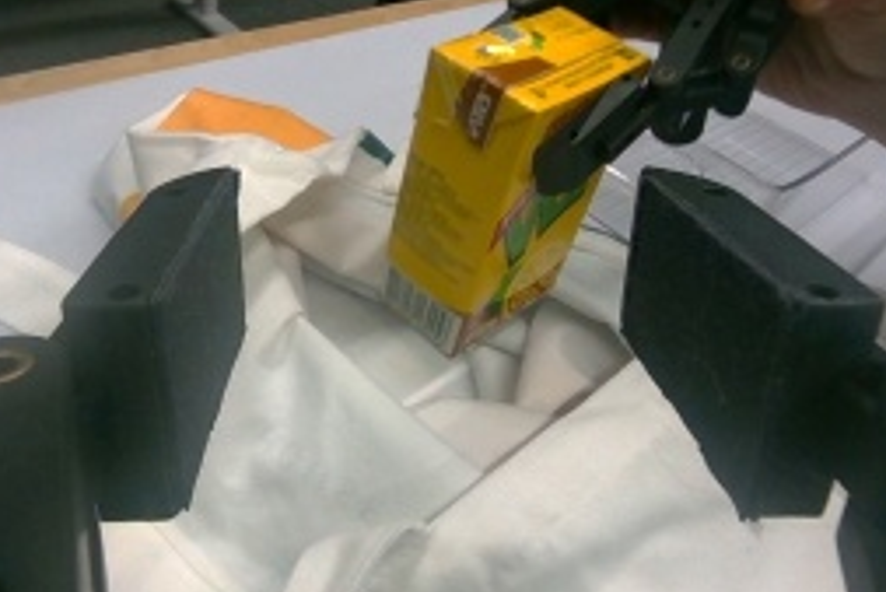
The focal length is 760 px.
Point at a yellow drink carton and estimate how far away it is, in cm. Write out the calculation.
Location: (485, 232)
Edge pixels: (424, 331), (561, 8)
Size in pixels = √((561 − 424)² + (331 − 8)²) = 351 px
Real size ≈ 12.2 cm
Depth = focal length × real size ÷ size in pixels = 760 × 12.2 ÷ 351 = 26.4 cm
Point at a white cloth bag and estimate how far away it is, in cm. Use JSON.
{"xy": [464, 513], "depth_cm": 21.7}
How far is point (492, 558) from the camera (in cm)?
21.3
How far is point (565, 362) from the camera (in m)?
0.317
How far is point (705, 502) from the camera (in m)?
0.233
